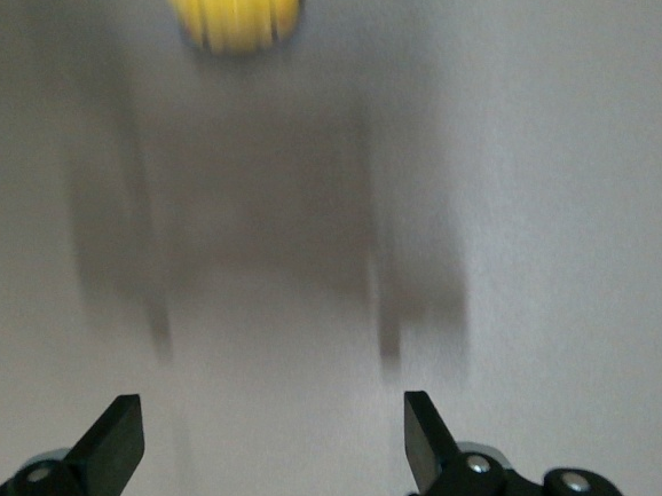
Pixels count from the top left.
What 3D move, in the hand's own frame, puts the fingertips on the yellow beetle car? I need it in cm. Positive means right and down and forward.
[-1.1, -13.6, -0.6]

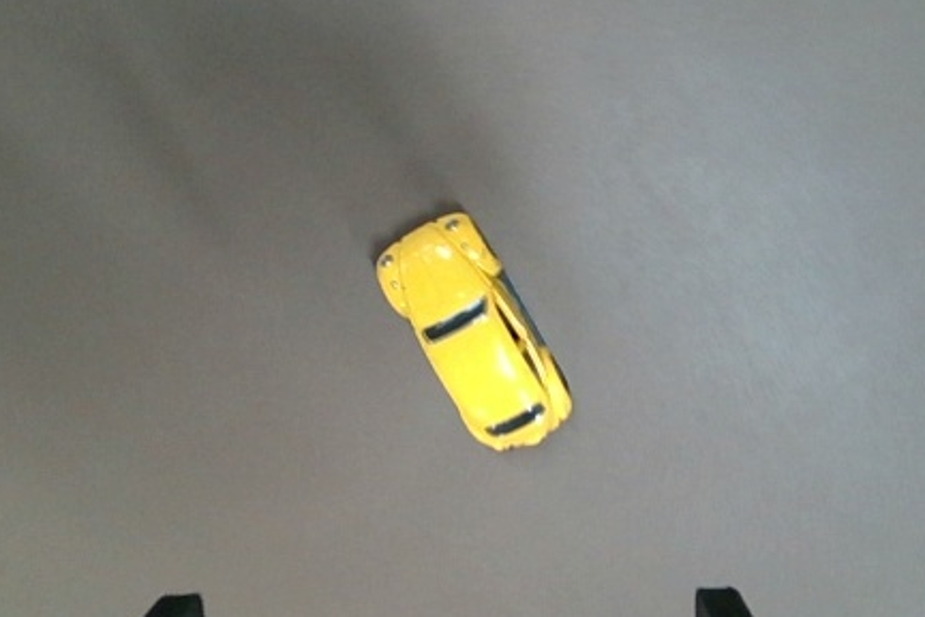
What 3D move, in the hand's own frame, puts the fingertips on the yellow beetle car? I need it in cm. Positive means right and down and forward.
[-1.3, -4.8, 16.8]

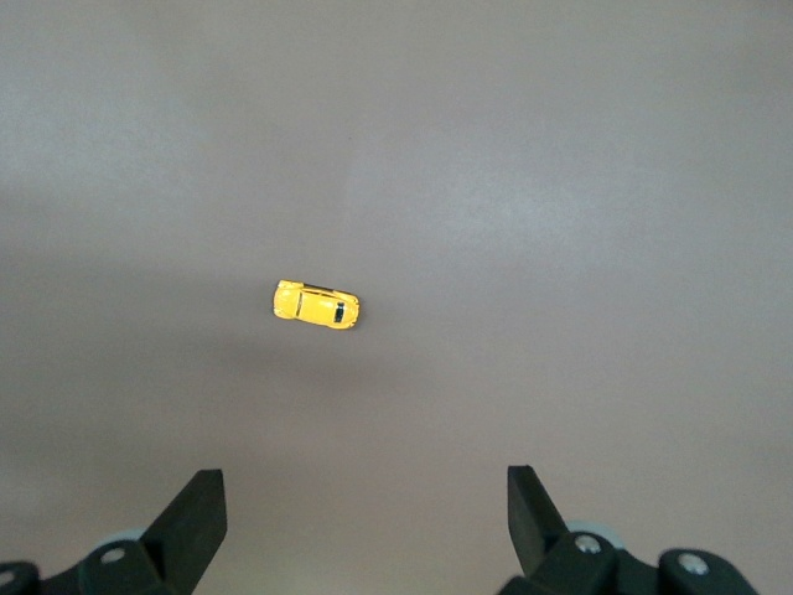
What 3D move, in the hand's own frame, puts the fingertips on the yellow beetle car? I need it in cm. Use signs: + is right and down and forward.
[-10.0, -0.7, 41.9]

